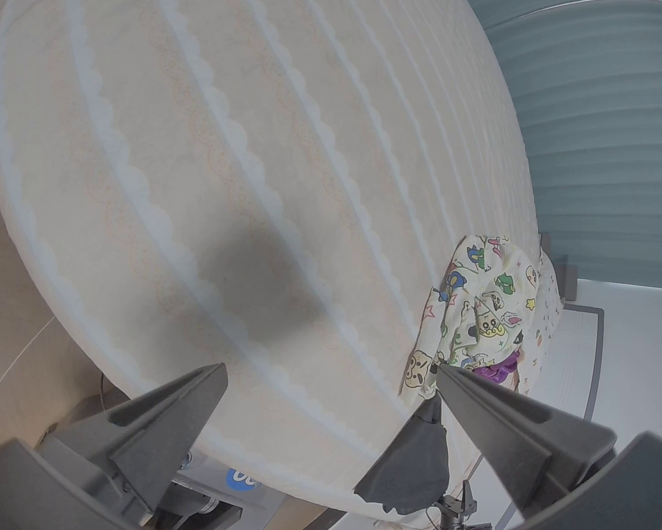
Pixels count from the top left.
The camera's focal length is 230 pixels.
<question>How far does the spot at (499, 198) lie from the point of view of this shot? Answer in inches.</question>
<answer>19 in</answer>
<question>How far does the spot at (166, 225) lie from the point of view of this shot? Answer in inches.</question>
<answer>5 in</answer>
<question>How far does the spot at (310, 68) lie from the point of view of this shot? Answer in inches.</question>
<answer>7 in</answer>
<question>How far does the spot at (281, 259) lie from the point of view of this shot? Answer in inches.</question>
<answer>7 in</answer>
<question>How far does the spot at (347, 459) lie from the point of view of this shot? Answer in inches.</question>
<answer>9 in</answer>
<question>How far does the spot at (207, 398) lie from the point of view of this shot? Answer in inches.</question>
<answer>3 in</answer>
